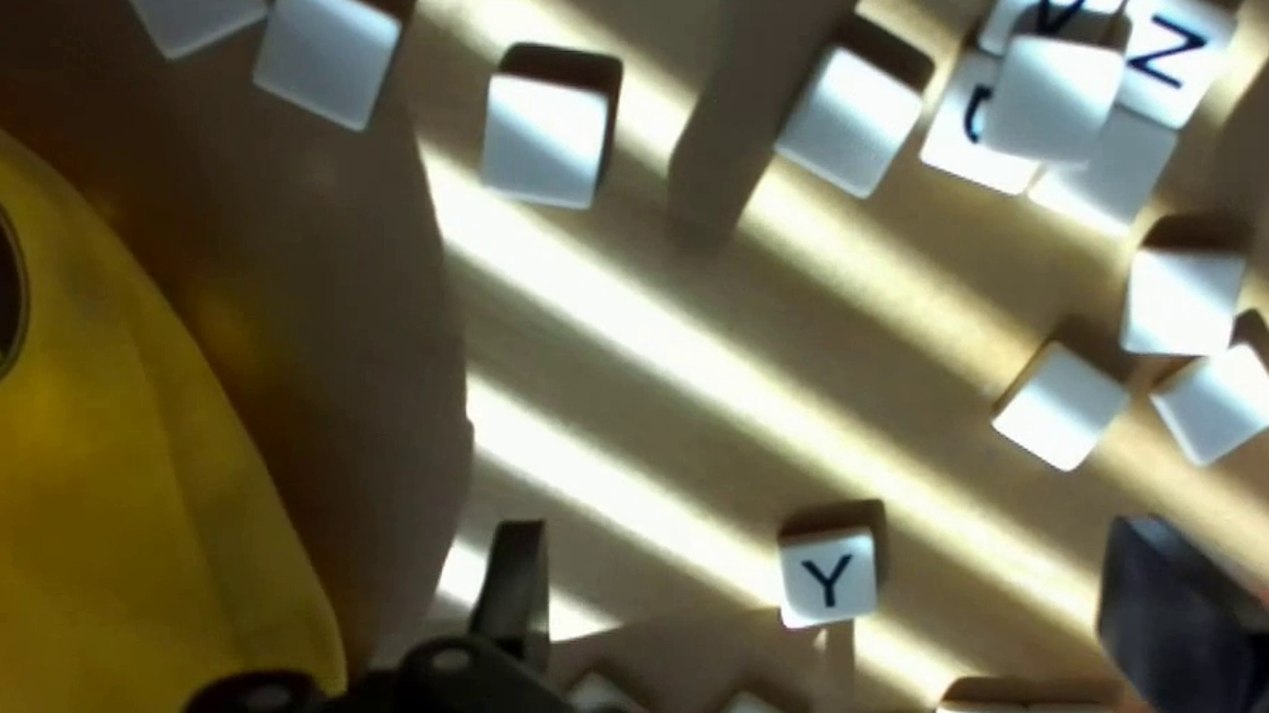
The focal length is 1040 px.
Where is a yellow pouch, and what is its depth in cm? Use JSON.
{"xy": [16, 562], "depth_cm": 14.8}
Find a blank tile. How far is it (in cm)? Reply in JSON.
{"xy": [1063, 403], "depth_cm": 18.9}
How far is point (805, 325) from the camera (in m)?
0.19
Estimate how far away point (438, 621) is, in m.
0.21
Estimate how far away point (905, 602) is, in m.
0.21
